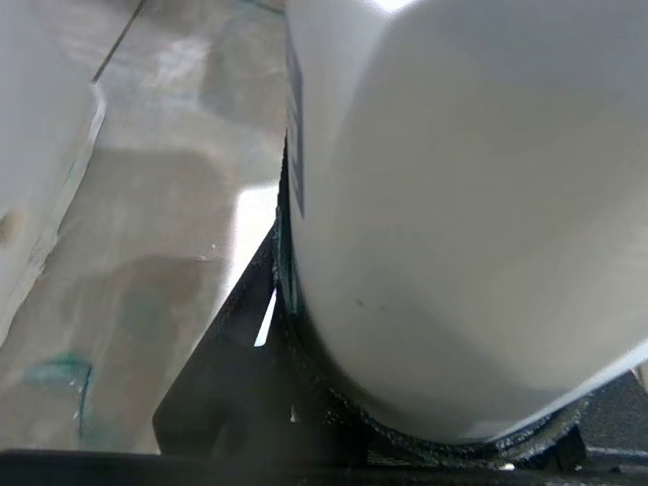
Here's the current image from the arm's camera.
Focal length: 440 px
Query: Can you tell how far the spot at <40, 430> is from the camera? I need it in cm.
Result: 22.5 centimetres
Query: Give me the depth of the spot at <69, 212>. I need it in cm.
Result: 28.5 centimetres
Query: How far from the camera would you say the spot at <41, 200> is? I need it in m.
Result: 0.261 metres
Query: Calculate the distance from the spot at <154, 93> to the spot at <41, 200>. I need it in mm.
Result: 127 millimetres
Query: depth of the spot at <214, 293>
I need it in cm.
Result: 28.5 centimetres
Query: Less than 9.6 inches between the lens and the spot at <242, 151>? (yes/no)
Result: no
